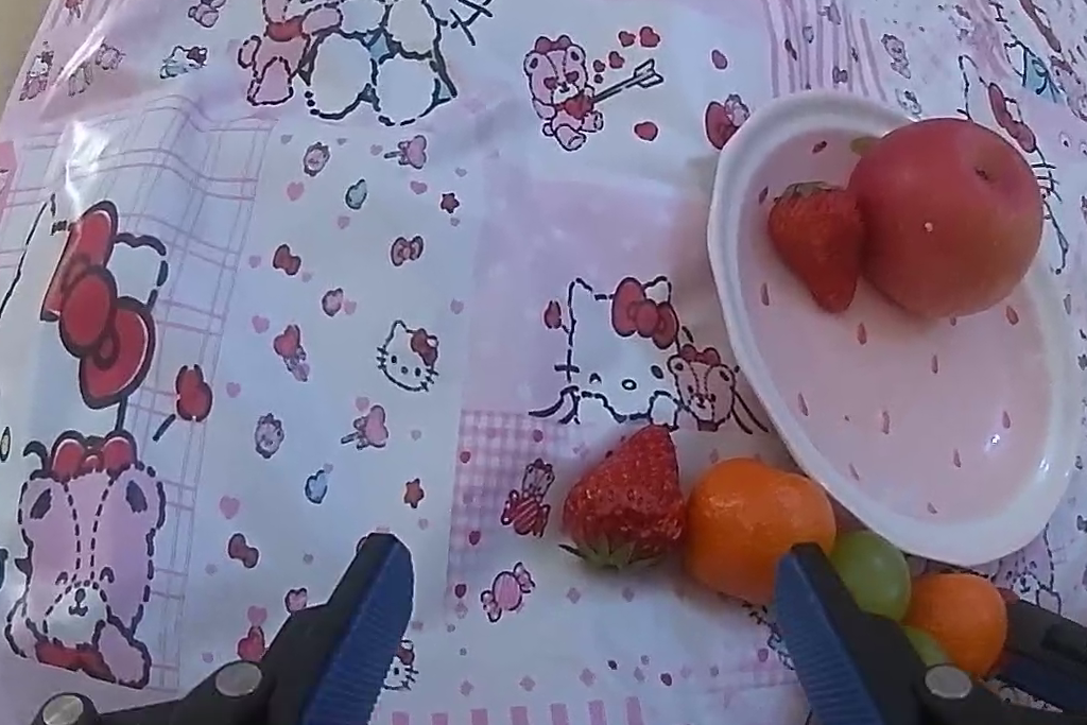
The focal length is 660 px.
Question: If you put the strawberry located at (625, 508) next to the apple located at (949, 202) on a table, which would be longer?
Answer: the apple

Question: If the strawberry located at (625, 508) stays put, which way does the bowl located at (944, 432) go to reach it, right or left?
Answer: left

Question: In the frame, is the strawberry located at (625, 508) to the right or to the left of the apple?
Answer: left

Question: would the strawberry located at (625, 508) travel farther from the camera or closer to it on its way to the bowl located at (944, 432)?
Answer: farther

Question: If the robot picked up the apple and carried it over to the bowl located at (944, 432), would it move up or down in the image?
Answer: down

